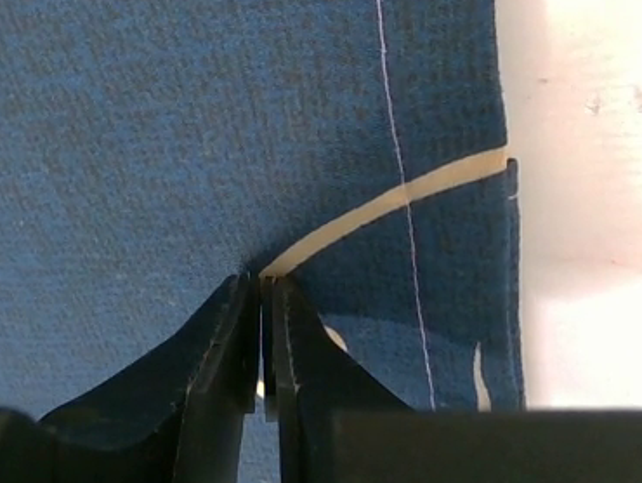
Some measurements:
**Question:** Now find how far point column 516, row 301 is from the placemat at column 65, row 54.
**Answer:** 9.9 cm

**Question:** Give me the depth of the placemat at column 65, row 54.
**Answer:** 12.6 cm

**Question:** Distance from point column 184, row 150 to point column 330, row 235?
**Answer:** 3.3 cm

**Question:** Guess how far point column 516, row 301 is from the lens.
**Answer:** 13.5 cm

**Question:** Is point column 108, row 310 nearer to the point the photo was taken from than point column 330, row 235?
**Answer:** No

